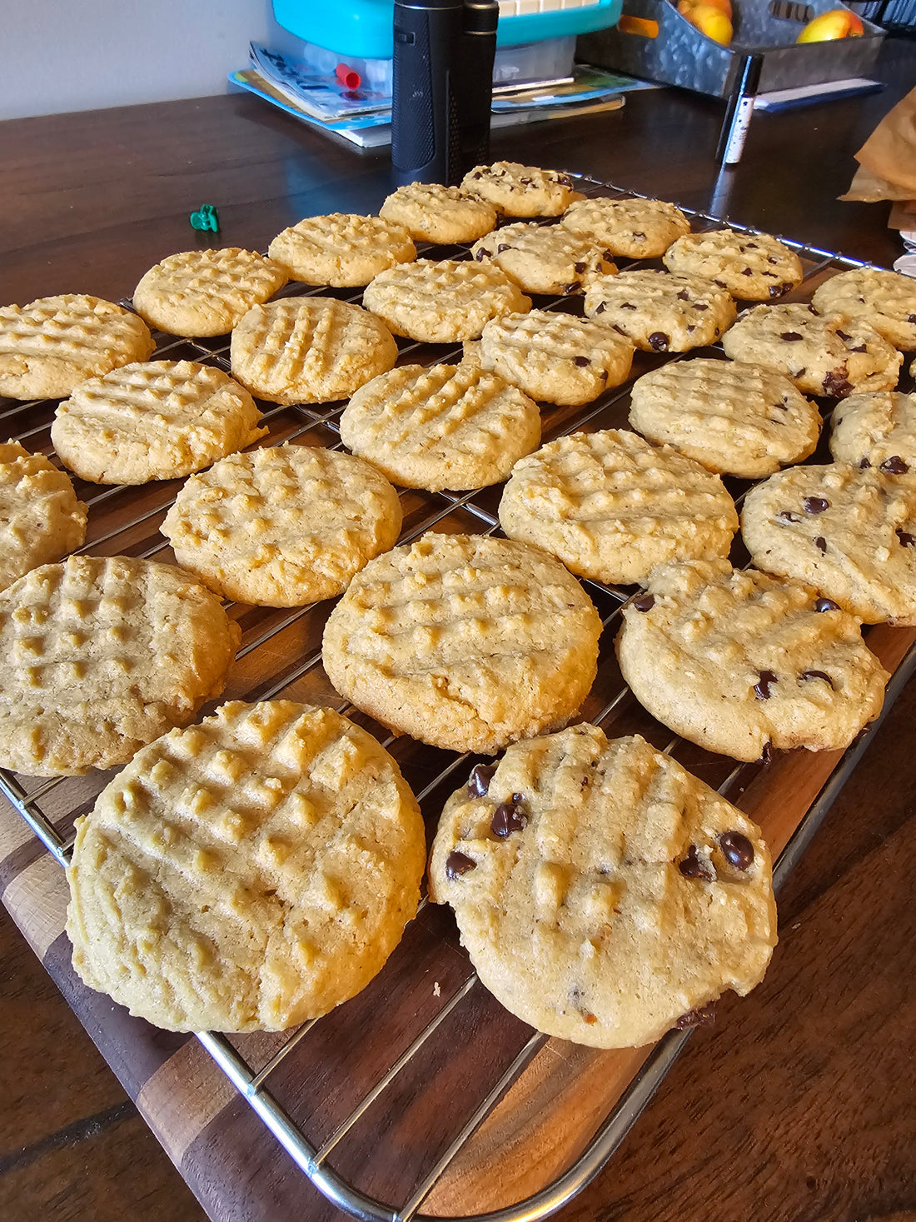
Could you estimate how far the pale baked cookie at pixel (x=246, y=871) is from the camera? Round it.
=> 20 cm
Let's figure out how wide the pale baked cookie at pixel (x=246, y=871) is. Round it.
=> 7 cm
